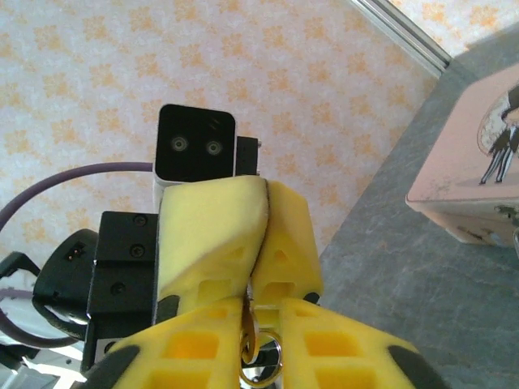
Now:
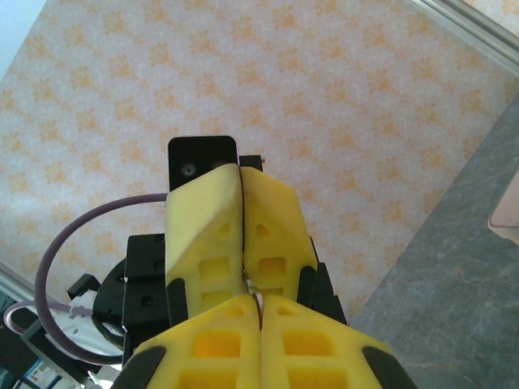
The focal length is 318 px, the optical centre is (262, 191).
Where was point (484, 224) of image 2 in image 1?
[403, 202]
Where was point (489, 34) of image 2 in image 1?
[411, 36]
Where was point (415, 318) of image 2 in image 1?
[347, 288]
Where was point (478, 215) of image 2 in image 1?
[399, 195]
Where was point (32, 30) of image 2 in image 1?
out of view
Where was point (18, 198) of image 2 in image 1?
out of view
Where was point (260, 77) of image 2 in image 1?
[204, 60]
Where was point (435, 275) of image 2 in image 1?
[363, 249]
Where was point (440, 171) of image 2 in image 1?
[370, 157]
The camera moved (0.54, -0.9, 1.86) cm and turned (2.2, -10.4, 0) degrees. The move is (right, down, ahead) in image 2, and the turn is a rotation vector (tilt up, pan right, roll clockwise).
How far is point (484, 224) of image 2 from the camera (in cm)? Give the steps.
Same point in image 1: (403, 202)
Lens distortion: small
Without the rotation = (403, 202) rotated by (-2.2, 10.4, 0) degrees = (479, 216)
Parallax in y = 216 - 224 = -8 px, too small to triangulate
Estimated depth ≈ 44.6 cm
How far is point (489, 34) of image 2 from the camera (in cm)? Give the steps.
Same point in image 1: (411, 36)
Lens distortion: small
Without the rotation = (411, 36) rotated by (-2.2, 10.4, 0) degrees = (485, 35)
Parallax in x = 485 - 489 = -4 px, too small to triangulate
Estimated depth ≈ 63.4 cm
